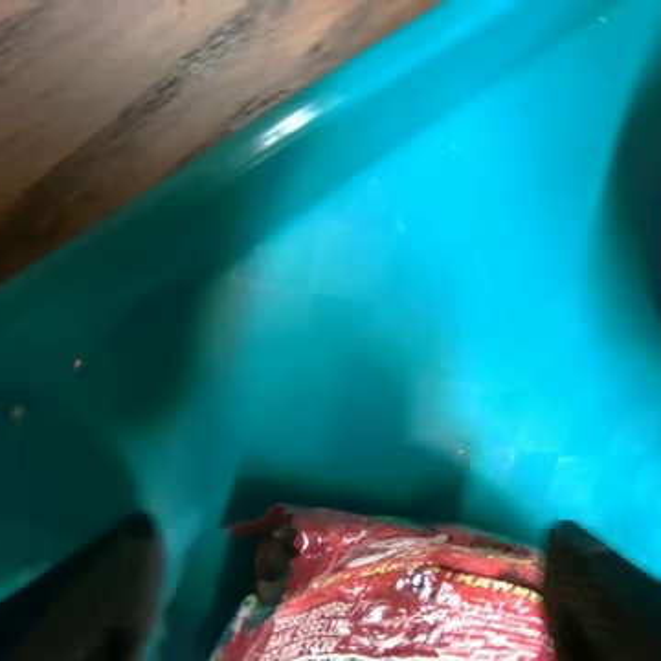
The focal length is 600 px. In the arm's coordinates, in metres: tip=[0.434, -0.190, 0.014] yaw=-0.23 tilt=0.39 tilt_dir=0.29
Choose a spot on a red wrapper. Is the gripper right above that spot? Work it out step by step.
Red wrapper: pixel (406, 586)
Spot straight below the gripper: (345, 538)
Gap right in the picture: about 0.008 m
Gap up in the picture: about -0.007 m
Picture right, in the arm's axes = (cos(yaw), sin(yaw)) = (cos(-0.23), sin(-0.23)) = (0.974, -0.228)
Picture up, in the arm's axes = (-sin(yaw), cos(yaw)) = (0.228, 0.974)
Move = gap right * picture right + gap up * picture up = 0.008 * (0.974, -0.228) + (-0.007) * (0.228, 0.974) = (0.006, -0.009) m
New position = tip + move = (0.434, -0.190) + (0.006, -0.009) = (0.440, -0.199) m
Length of the move = sqrt(0.006^2 + (-0.009)^2) = 0.011 m
Lined up (within 0.02 m)? 0.011 < 0.02, so yes
